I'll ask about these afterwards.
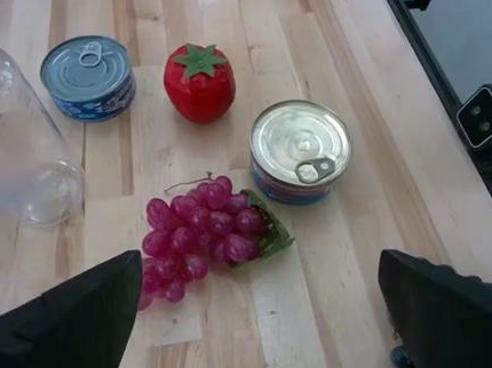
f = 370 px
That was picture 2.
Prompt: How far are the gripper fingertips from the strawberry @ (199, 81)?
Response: 24.0 cm.

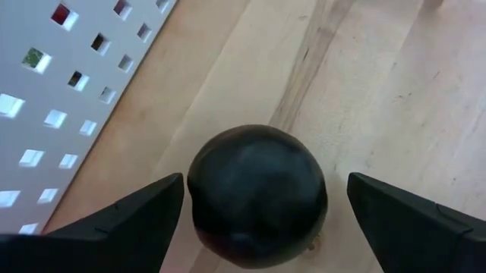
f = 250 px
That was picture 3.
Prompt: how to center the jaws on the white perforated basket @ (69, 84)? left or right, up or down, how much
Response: Left by 8.9 cm, then up by 4.1 cm.

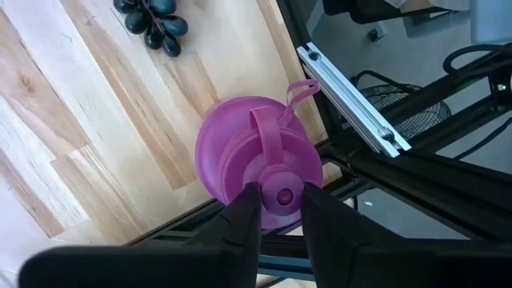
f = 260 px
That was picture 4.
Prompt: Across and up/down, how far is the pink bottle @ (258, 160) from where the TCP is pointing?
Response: Left by 1.0 cm, then up by 1.2 cm.

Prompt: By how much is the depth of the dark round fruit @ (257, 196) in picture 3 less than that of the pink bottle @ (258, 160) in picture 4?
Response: 2.7 cm.

